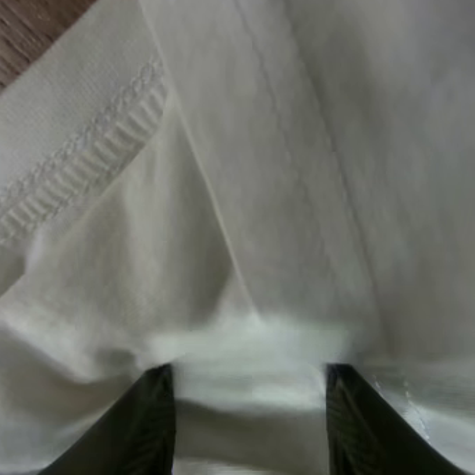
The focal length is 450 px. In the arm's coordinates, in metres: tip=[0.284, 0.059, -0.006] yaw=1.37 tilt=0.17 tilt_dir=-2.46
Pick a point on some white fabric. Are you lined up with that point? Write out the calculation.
White fabric: pixel (309, 170)
Where the gripper would land: (252, 371)
Offset right in the picture ~ 0.010 m
Offset up in the picture ~ 0.045 m
Picture right, in the arm's axes = (cos(yaw), sin(yaw)) = (cos(1.37), sin(1.37)) = (0.199, 0.980)
Picture up, in the arm's axes = (-sin(yaw), cos(yaw)) = (-0.980, 0.199)
Move = offset right * picture right + offset up * picture up = 0.010 * (0.199, 0.980) + 0.045 * (-0.980, 0.199) = (-0.042, 0.019) m
New position = tip + move = (0.284, 0.059) + (-0.042, 0.019) = (0.242, 0.078) m
Length of the move = sqrt((-0.042)**2 + 0.019**2) = 0.046 m
Lined up (within 0.02 m)? 0.046 >= 0.02, so no
